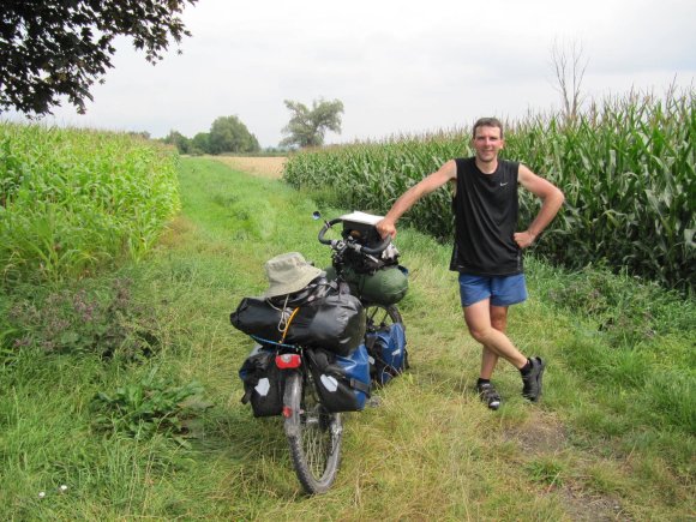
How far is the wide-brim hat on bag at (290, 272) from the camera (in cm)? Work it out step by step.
Edge pixels: (268, 284), (324, 272)
Real span ≈ 29.8 cm
Span in the image = √((324 − 268)² + (284 − 272)²) = 57 px
Focal length ≈ 530 px
Distance = focal length × real span ÷ span in the image = 530 × 29.8 ÷ 57 = 277.1 cm
